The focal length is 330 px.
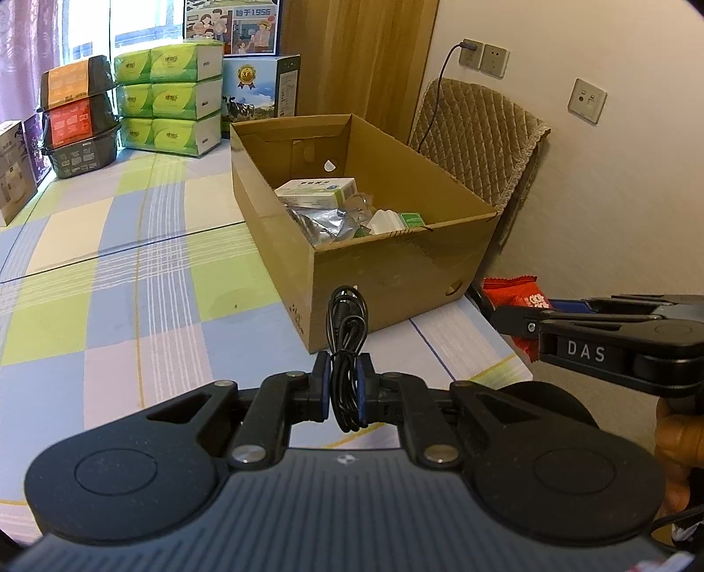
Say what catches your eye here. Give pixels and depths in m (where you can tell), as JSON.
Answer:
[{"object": "table", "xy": [132, 273], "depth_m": 0.362}, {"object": "coiled black cable", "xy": [347, 347]}, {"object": "white carton", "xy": [314, 189], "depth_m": 0.454}, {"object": "box", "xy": [396, 273], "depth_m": 0.290}]

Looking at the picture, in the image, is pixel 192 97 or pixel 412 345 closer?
pixel 412 345

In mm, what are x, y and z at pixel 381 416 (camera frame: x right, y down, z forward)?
(11, 42, 96)

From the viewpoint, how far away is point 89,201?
0.464 m

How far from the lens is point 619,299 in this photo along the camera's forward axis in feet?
0.511

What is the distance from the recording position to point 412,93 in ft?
3.118

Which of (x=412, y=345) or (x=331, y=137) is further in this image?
(x=331, y=137)

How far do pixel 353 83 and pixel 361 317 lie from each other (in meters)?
0.890

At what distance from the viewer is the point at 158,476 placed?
0.047 m

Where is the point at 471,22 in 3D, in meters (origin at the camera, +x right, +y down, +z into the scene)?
(0.361, -0.741, 0.676)

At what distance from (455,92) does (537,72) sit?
256 millimetres

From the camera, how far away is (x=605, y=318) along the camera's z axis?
0.114 m

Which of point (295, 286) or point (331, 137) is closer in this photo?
point (295, 286)

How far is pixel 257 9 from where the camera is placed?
500 millimetres

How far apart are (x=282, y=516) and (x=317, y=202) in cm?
42.3

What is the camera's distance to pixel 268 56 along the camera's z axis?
0.583m

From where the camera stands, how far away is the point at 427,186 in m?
0.402

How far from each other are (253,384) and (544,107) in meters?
0.835
